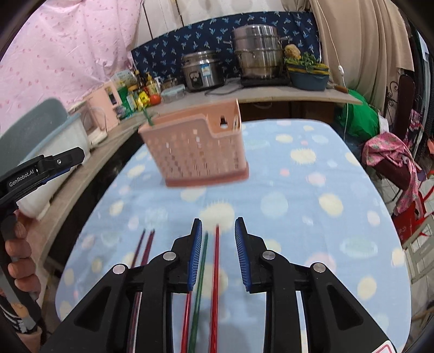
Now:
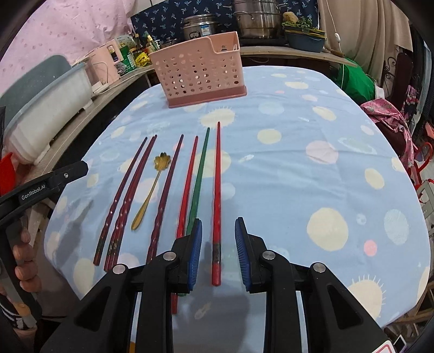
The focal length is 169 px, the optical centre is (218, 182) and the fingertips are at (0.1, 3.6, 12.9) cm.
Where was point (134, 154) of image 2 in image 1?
[135, 250]
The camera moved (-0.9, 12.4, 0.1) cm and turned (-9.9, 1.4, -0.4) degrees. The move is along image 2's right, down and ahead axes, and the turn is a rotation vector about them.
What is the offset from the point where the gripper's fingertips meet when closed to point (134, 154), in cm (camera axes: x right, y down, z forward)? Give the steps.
Match in image 1: (135, 250)
Lens distortion: too large to triangulate
Depth by eye: about 27.2 cm
Right of the camera: about -14.9 cm
Down from the camera: about -5.0 cm
From the fingertips = (right, down, depth) - fingertips = (-14.9, -5.0, 27.2) - (0.1, 3.6, 12.9) = (-15.0, -8.6, 14.3) cm
Is that point where the fingertips would close? no
